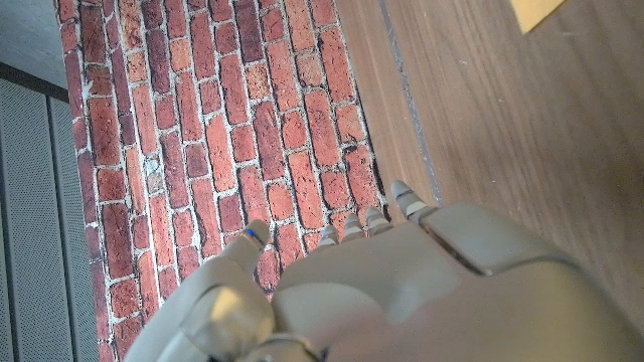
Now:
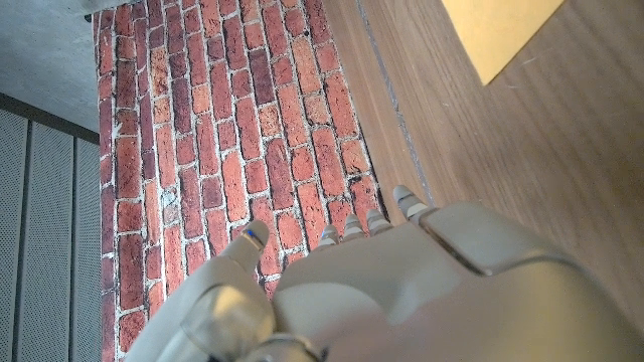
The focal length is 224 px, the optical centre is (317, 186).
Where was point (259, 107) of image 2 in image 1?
[246, 65]
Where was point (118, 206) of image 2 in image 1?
[97, 174]
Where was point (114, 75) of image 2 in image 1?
[77, 23]
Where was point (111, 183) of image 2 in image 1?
[87, 149]
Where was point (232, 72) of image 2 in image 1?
[216, 25]
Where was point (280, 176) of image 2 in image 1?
[269, 144]
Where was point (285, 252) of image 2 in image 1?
[276, 224]
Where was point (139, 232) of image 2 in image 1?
[123, 201]
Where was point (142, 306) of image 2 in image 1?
[132, 274]
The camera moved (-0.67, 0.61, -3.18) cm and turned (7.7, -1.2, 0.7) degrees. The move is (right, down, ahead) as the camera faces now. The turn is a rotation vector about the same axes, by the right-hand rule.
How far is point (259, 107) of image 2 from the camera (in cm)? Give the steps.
In image 1: (246, 65)
Lens distortion: small, but non-square pixels can throw off triangulation
Depth ≈ 67.3 cm
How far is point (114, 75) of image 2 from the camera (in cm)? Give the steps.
In image 1: (77, 23)
Lens distortion: small, but non-square pixels can throw off triangulation
Depth ≈ 77.2 cm
